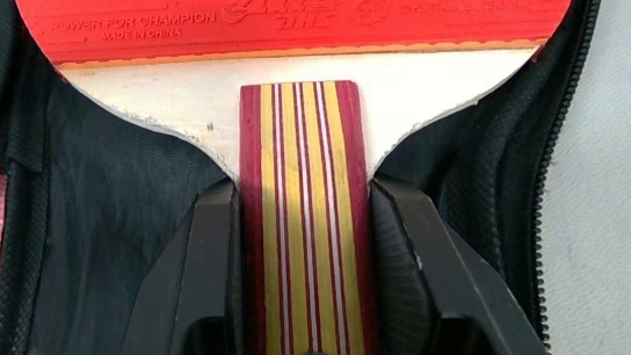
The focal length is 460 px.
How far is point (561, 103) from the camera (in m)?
0.111
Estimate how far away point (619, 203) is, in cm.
10.8
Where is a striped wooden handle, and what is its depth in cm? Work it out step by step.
Position in the image: (303, 176)
Opposite edges: (246, 255), (369, 251)
Size in the image = sqrt((369 - 246)^2 + (255 - 251)^2) = 123 px
Real size: about 2.2 cm
Distance = focal length * real size / size in the image = 460 * 2.2 / 123 = 8.2 cm
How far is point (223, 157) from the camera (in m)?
0.094
